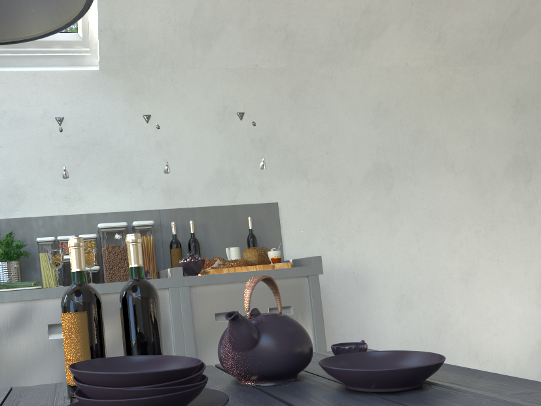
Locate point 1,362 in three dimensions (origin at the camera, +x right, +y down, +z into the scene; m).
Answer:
(-1.28, 0.76, 2.54)

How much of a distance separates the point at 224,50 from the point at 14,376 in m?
2.30

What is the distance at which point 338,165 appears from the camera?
3.90 metres

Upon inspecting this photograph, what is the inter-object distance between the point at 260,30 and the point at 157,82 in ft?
2.32

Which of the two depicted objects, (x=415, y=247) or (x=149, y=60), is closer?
(x=149, y=60)

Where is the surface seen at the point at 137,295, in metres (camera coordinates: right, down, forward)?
(-0.29, 0.20, 1.21)

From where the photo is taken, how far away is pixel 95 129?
11.2 feet

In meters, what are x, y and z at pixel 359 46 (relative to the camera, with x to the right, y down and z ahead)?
(0.58, -1.02, 3.97)

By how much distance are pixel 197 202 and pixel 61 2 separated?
2.52 m

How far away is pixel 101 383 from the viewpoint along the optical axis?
848 millimetres

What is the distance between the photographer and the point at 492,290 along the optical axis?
414 cm

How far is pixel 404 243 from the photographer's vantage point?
3976 millimetres

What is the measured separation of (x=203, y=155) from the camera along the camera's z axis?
3605mm

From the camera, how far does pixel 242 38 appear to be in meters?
3.66

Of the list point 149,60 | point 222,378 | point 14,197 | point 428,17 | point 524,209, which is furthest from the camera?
point 524,209

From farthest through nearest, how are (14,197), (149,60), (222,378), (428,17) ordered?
(428,17), (149,60), (14,197), (222,378)

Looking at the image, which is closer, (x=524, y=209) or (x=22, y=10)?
(x=22, y=10)

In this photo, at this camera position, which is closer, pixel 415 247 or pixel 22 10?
pixel 22 10

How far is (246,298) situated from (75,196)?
2368 mm

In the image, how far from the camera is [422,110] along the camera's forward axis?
417 cm

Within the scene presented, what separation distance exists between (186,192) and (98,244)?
64 cm

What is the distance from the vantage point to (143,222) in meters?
3.27

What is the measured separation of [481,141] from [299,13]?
1.60m
